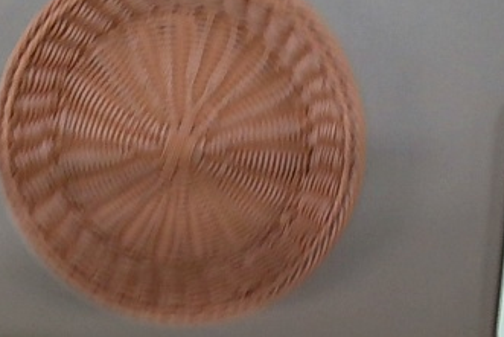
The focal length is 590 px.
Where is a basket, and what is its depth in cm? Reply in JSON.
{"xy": [178, 118], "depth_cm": 49.8}
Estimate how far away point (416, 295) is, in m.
0.559
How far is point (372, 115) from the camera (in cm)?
50.5
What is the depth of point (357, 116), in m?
0.450
